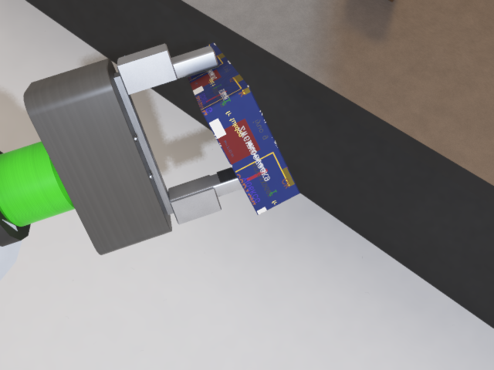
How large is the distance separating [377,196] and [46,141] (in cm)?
38.0

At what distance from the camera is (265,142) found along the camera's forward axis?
34.9 centimetres

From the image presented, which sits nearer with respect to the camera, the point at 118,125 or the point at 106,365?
the point at 118,125

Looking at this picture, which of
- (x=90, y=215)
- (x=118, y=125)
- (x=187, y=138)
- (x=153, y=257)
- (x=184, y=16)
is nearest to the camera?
(x=118, y=125)

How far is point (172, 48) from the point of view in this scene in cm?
69.5

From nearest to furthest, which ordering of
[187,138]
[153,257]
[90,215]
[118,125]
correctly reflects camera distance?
[118,125]
[90,215]
[153,257]
[187,138]

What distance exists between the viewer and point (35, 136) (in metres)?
0.803

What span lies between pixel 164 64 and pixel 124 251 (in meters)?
0.381

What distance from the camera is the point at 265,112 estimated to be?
644mm

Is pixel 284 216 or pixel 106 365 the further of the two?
pixel 284 216

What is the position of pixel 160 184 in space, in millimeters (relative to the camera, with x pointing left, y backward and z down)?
(73, -428, 0)

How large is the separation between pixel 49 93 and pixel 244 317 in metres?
0.392

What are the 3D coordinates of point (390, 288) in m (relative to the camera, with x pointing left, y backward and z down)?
(-0.185, -0.660, 0.134)

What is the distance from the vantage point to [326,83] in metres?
1.818

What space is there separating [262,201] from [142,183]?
10.0cm

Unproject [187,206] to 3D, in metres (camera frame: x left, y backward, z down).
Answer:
(0.051, -0.435, 0.019)

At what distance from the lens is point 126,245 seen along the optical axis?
42.6 centimetres

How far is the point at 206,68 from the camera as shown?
39.1 centimetres

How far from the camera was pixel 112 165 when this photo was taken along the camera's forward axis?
39.0 centimetres

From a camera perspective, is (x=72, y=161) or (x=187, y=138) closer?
(x=72, y=161)

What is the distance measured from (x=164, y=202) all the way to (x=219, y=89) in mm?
127

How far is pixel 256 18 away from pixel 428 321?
160.5 centimetres

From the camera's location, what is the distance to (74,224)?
72.2cm
